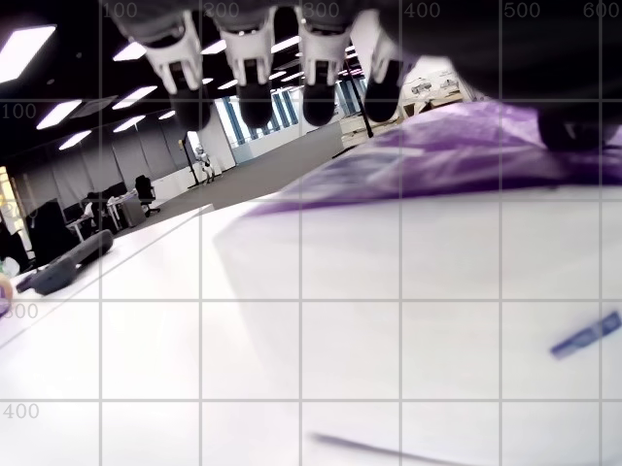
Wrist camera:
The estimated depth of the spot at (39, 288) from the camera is 0.48 m.
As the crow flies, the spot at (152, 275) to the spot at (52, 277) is 0.24 m.
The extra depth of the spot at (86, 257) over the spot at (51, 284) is 0.11 m.
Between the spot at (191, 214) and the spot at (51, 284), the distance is 0.27 m.
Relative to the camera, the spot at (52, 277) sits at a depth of 0.48 m.
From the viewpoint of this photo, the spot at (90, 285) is 0.43 m away.
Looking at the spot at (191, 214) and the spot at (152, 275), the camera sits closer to the spot at (152, 275).
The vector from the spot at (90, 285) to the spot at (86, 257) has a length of 0.19 m.
